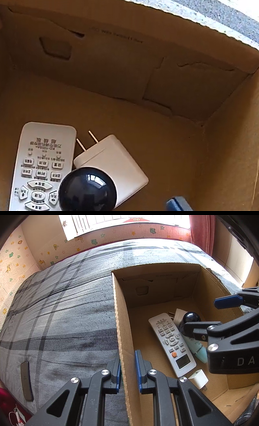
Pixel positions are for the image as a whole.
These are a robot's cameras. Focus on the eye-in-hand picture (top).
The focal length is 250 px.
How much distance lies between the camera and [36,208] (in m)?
0.166

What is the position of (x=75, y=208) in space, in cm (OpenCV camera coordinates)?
(-3.2, 6.2, 13.5)

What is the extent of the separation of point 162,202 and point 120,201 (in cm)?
4.8

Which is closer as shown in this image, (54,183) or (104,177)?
(104,177)

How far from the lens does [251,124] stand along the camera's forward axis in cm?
14.9

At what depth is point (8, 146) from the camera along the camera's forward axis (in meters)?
0.202

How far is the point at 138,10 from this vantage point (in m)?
0.154

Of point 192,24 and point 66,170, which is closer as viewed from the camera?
point 192,24

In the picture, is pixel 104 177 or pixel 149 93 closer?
pixel 104 177

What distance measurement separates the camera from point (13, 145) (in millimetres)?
203

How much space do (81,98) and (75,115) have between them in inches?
0.73

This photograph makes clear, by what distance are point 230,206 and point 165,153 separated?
0.308 ft

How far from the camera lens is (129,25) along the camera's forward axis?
0.166 metres

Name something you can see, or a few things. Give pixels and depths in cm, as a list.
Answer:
- large white plug adapter (116, 163): 18.7 cm
- white remote control (37, 206): 16.6 cm
- dark round cap (87, 195): 13.7 cm

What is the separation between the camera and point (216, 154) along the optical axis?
194mm

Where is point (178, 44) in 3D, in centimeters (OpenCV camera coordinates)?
(3.6, -4.3, 16.8)

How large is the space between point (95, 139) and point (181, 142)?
3.28 inches

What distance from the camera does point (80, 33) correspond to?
7.19 inches
